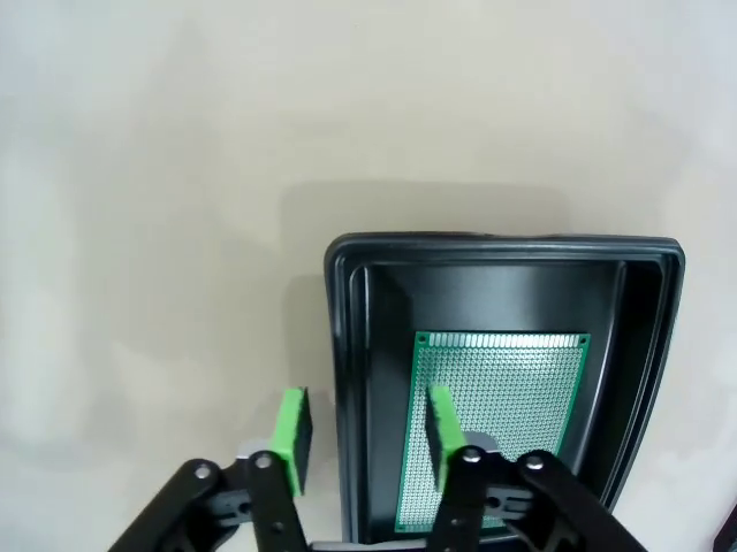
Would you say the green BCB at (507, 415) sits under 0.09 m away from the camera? no
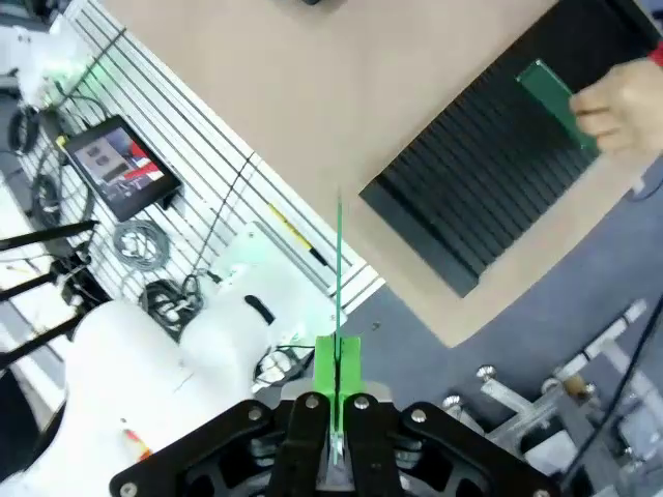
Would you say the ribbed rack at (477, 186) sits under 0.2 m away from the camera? no
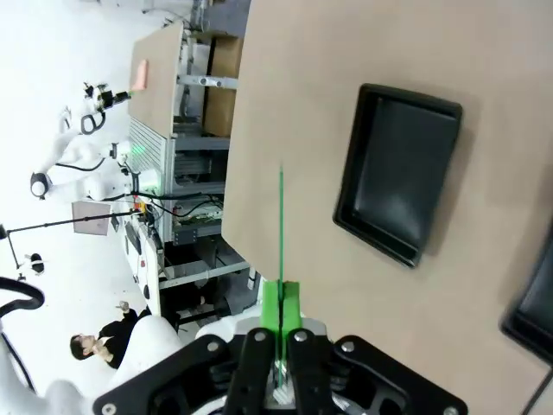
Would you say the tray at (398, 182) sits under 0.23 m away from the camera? no
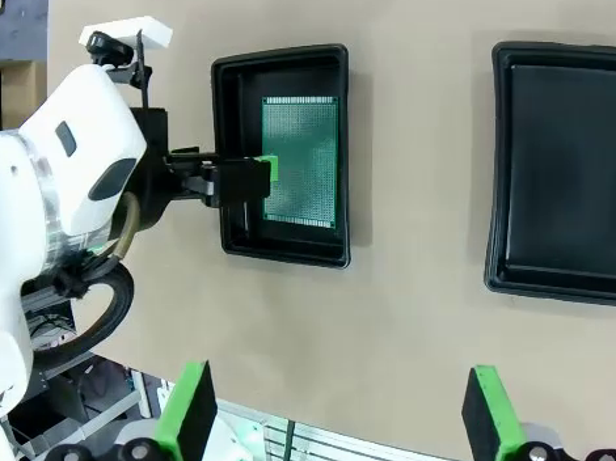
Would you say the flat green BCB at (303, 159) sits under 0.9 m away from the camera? yes
